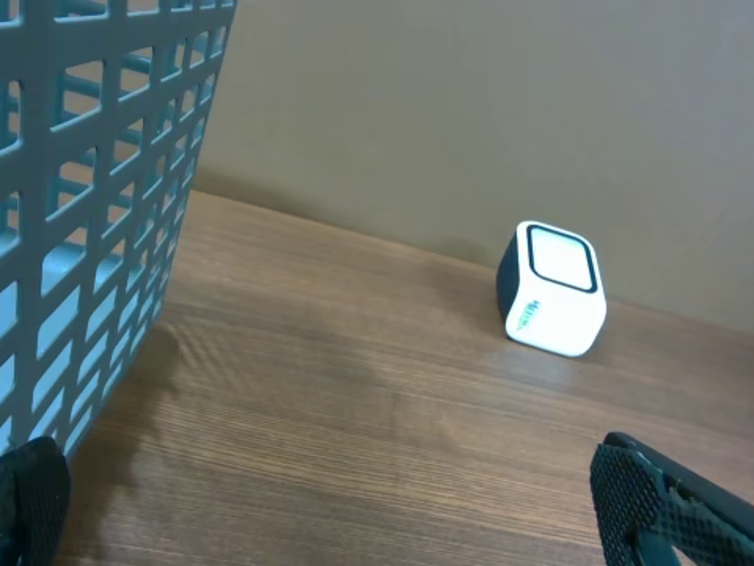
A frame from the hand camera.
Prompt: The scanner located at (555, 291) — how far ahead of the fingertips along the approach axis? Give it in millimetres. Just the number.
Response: 360

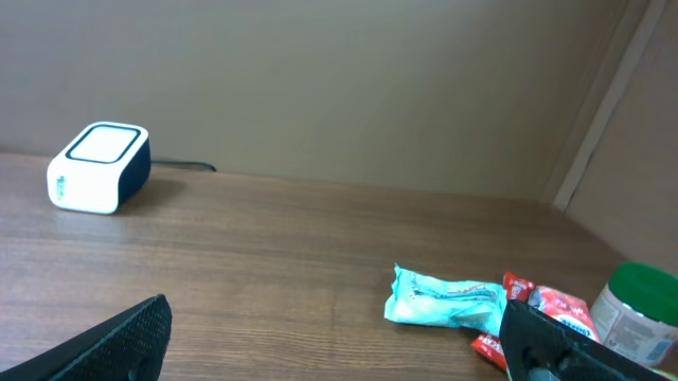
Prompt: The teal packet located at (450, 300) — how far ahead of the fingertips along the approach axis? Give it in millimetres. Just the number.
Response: 195

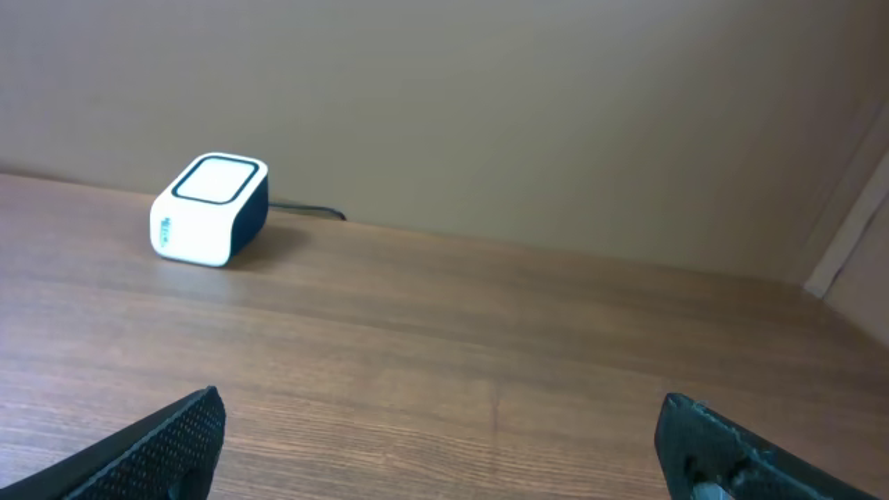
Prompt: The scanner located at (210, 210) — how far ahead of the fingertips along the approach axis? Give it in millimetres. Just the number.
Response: 362

